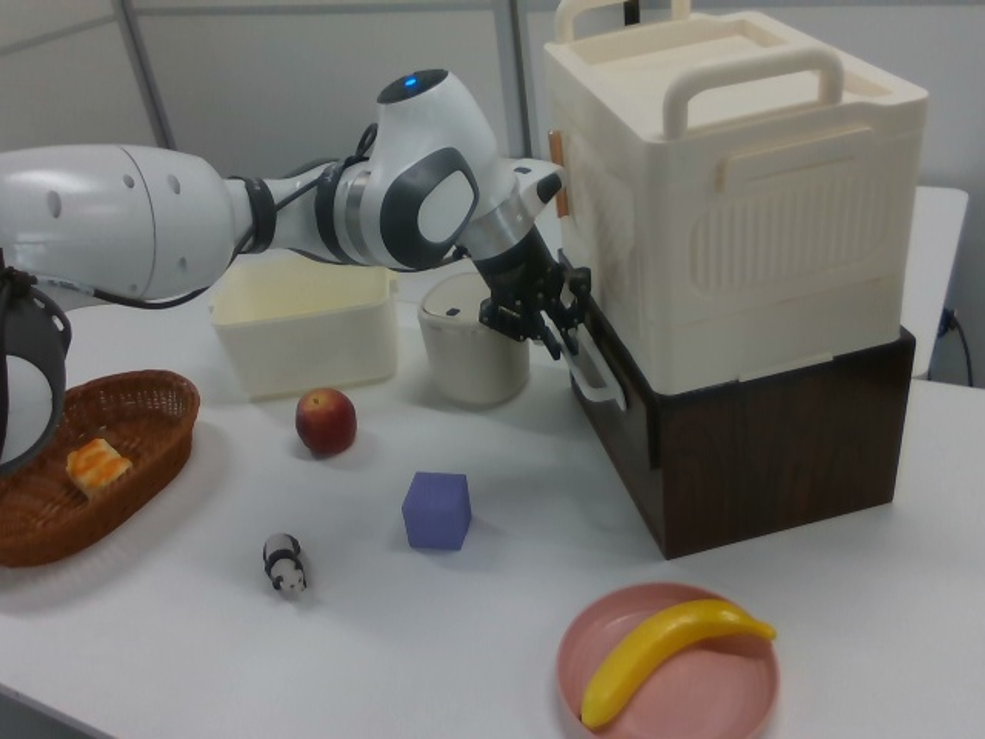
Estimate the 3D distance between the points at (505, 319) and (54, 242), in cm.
52.6
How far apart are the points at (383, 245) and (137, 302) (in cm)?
22.0
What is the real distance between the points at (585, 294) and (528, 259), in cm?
8.4
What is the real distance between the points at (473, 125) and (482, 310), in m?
0.235
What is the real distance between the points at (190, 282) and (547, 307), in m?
0.428
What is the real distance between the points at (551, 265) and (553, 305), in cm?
4.7
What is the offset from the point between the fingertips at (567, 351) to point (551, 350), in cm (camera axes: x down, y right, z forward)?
-0.1, -1.8, -1.6
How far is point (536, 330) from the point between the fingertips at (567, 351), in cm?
5.7
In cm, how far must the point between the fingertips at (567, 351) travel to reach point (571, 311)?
6.1
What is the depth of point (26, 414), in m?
0.535
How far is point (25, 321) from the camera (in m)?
0.543
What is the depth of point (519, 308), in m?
0.986
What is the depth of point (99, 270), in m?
0.603
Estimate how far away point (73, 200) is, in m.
0.584
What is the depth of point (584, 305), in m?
0.987
